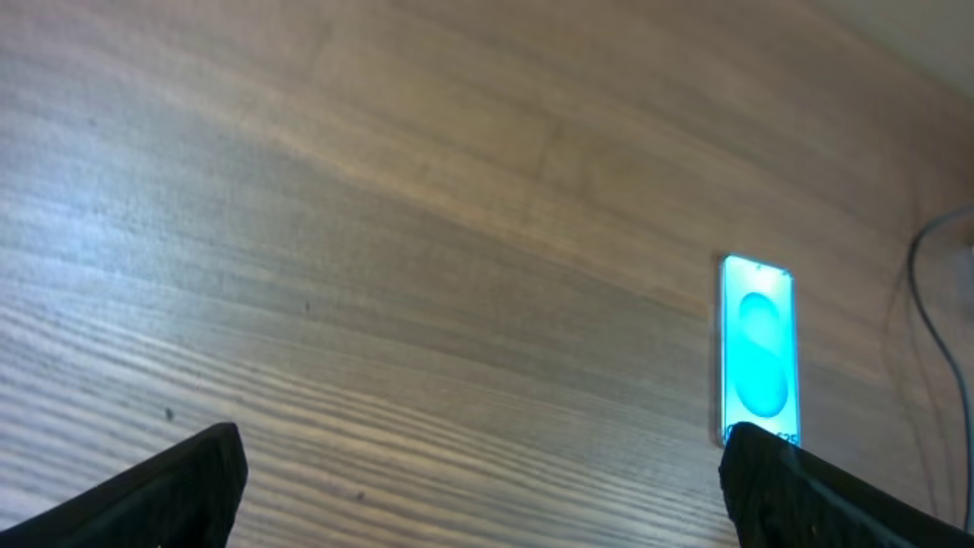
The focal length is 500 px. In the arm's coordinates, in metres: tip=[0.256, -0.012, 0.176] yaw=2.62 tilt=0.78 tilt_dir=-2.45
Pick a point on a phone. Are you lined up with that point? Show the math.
Phone: pixel (758, 337)
Going straight down, the gripper lands at: (371, 420)
Offset right in the image ≈ 0.286 m
Offset up in the image ≈ 0.060 m
Image right, in the arm's axes = (cos(yaw), sin(yaw)) = (cos(2.62), sin(2.62)) = (-0.867, 0.498)
Image up, in the arm's axes = (-sin(yaw), cos(yaw)) = (-0.498, -0.867)
Move = offset right · image right + offset up · image up = 0.286 · (-0.867, 0.498) + 0.060 · (-0.498, -0.867) = (-0.278, 0.090) m
New position = tip + move = (0.256, -0.012) + (-0.278, 0.090) = (-0.022, 0.078) m
Length of the move = √((-0.278)² + 0.090²) = 0.292 m
Lined up (within 0.02 m)? 0.292 ≥ 0.02, so no
